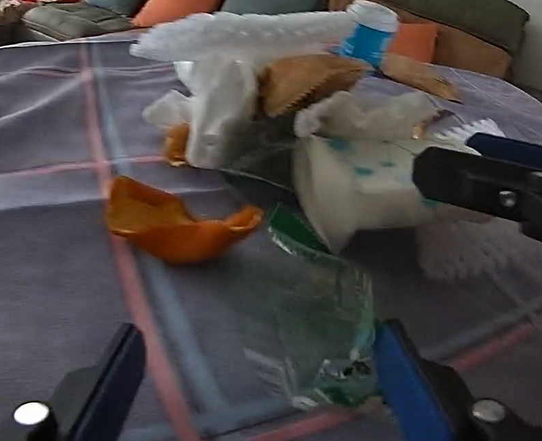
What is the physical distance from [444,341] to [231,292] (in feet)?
0.25

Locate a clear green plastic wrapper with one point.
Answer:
[317,333]

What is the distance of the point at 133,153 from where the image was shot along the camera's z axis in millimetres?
189

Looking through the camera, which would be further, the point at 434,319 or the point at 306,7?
the point at 306,7

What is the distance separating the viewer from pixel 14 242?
129mm

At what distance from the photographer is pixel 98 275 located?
0.13 meters

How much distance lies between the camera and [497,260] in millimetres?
182

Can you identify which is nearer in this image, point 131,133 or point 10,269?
point 10,269

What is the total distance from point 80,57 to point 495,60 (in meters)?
1.38

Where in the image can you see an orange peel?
[180,226]

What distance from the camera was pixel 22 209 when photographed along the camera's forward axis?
142 mm

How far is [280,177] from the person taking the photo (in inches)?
7.65

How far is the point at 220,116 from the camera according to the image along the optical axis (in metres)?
0.18

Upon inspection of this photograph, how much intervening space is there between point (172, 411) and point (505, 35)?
159.3 centimetres

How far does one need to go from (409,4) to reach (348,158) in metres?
1.49

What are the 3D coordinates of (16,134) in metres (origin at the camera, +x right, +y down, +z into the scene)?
(-0.127, -0.043, 0.180)

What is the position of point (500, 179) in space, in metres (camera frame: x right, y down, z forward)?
(0.065, -0.012, 0.107)

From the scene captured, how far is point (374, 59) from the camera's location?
0.43 meters

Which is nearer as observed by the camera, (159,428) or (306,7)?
(159,428)
